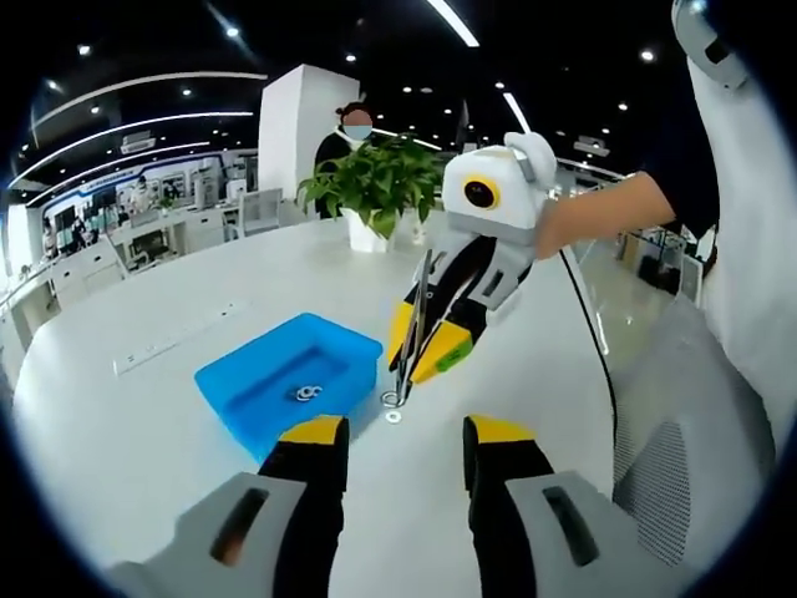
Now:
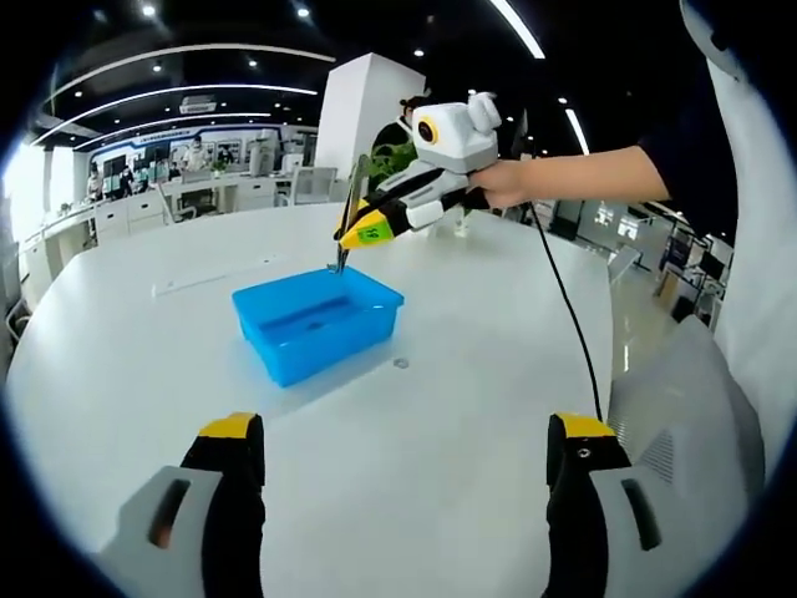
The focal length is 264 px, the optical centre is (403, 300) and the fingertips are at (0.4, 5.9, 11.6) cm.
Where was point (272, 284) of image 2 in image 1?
[235, 354]
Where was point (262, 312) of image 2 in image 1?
[229, 388]
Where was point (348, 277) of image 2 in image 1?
[314, 326]
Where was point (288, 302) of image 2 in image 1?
[256, 369]
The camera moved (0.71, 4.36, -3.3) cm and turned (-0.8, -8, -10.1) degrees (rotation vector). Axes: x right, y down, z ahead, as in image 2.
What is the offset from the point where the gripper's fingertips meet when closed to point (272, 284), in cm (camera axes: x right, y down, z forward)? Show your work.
Same point in image 1: (235, 354)
Lens distortion: too large to triangulate
Depth ≈ 28.6 cm
Right of the camera ≈ -15.7 cm
Down from the camera ≈ -1.8 cm
Offset = (right, down, depth) − fingertips = (-15.7, -1.8, 28.6) − (0.4, 5.9, 11.6) = (-16.1, -7.7, 17.0) cm
Is that point where the fingertips would close? no
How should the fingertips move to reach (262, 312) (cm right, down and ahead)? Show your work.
Same point in image 1: (229, 388)
Lens distortion: too large to triangulate
Depth ≈ 28.4 cm
Right of the camera ≈ -17.0 cm
Down from the camera ≈ 1.4 cm
Offset = (right, down, depth) − fingertips = (-17.0, 1.4, 28.4) − (0.4, 5.9, 11.6) = (-17.4, -4.5, 16.8) cm
Is that point where the fingertips would close? no
